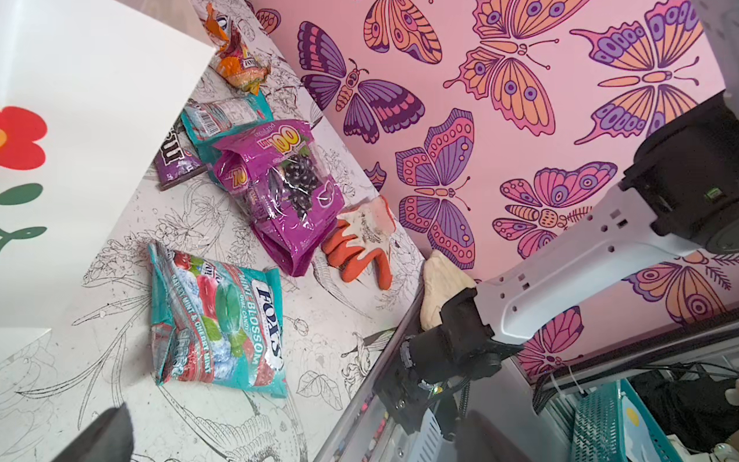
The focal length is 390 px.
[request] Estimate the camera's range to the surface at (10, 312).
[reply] 20.1 centimeters
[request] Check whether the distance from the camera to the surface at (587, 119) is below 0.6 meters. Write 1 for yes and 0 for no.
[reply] 0
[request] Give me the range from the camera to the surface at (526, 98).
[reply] 73.3 centimeters
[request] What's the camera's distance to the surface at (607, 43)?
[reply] 67.5 centimeters
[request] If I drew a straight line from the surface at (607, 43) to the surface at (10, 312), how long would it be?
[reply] 81.1 centimeters
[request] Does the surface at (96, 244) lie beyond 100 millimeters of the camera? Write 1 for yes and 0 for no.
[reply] 1
